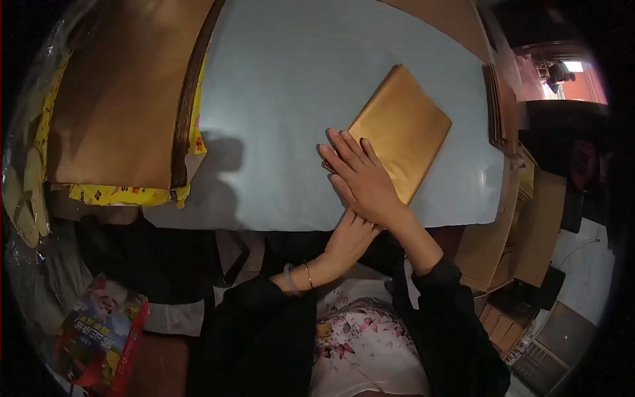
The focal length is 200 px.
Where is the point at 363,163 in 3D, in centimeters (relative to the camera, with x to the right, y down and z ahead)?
(7.9, -5.9, 29.8)

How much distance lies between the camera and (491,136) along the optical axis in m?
0.375

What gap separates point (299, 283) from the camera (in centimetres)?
32.1

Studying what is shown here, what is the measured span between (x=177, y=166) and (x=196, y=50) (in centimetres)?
19.3

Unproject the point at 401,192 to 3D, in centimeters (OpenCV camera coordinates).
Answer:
(15.8, -1.6, 33.3)

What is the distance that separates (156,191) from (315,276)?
0.299m

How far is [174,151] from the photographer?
245mm

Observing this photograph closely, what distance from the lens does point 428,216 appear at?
37.3cm

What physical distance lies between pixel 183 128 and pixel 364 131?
285 millimetres

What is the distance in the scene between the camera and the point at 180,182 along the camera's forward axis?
0.264 m

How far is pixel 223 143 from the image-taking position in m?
0.271

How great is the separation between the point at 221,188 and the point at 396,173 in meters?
0.287

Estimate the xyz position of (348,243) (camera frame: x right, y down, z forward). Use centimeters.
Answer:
(6.2, 6.9, 32.6)

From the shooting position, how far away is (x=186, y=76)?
22.1cm

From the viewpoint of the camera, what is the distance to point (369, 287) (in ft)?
1.217

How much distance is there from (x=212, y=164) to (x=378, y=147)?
0.264 meters

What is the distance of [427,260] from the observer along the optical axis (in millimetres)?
296
